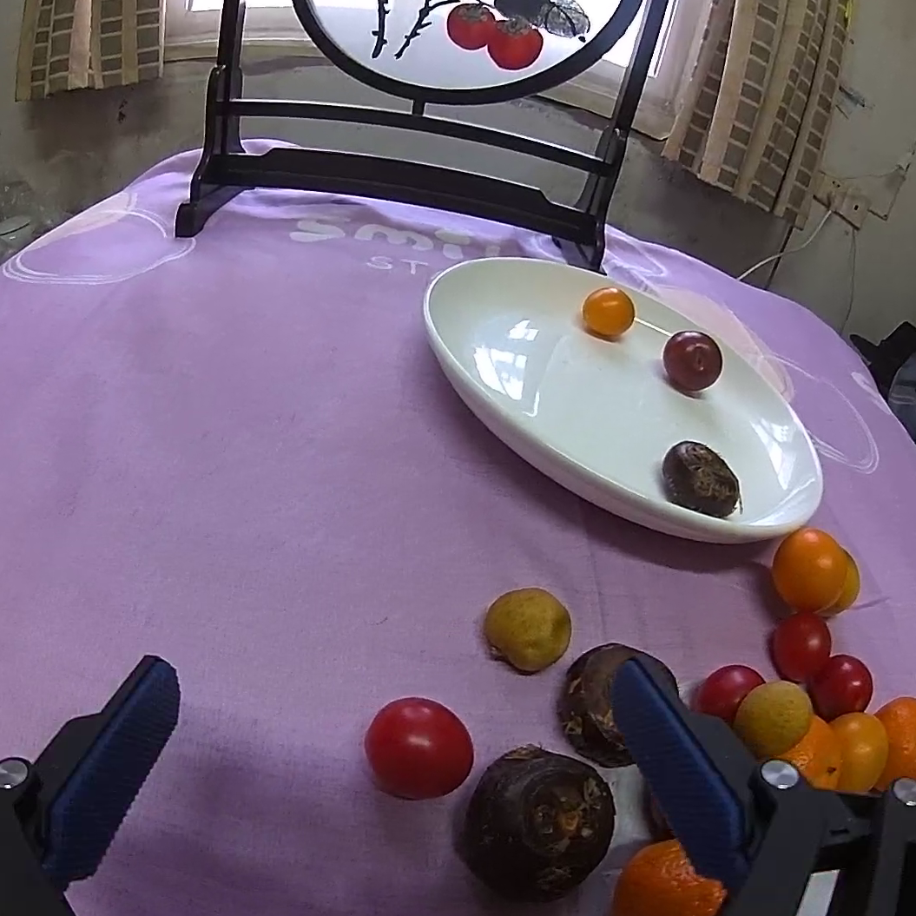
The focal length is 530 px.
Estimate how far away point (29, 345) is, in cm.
23.6
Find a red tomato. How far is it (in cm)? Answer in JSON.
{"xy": [418, 744], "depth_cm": 13.0}
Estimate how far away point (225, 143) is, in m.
0.375
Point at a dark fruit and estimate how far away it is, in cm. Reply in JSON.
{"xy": [538, 822], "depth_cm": 11.8}
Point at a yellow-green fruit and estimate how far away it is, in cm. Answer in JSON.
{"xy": [523, 626], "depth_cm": 16.4}
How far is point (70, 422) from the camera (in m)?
0.210
